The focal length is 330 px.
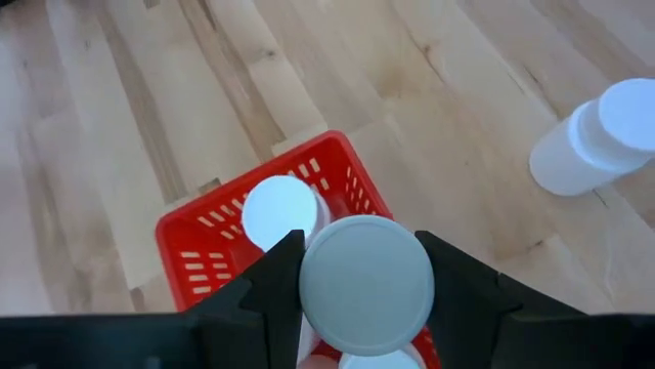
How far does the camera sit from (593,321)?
42mm

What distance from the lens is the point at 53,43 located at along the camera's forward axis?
28.8 centimetres

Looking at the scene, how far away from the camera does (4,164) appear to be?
0.263 m

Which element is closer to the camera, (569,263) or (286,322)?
(286,322)

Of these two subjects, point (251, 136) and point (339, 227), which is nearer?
point (339, 227)

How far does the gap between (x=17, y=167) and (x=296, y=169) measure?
243 millimetres

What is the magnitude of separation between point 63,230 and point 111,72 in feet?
0.430

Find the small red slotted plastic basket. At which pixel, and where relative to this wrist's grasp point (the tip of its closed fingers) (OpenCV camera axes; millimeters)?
(205,241), offset (-84, 13, 85)

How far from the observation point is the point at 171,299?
0.710 ft

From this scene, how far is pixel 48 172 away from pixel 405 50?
11.32 inches

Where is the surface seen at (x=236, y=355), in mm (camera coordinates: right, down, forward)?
(-14, 25, 48)

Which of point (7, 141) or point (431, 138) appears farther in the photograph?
point (7, 141)

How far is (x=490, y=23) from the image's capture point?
233 millimetres

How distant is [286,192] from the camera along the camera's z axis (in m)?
0.147

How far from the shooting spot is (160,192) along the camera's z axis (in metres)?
0.237

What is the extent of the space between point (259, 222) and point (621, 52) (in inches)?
10.04

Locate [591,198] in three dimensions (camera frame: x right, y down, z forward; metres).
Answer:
(0.155, 0.007, 0.195)

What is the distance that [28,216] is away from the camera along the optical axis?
0.247 meters
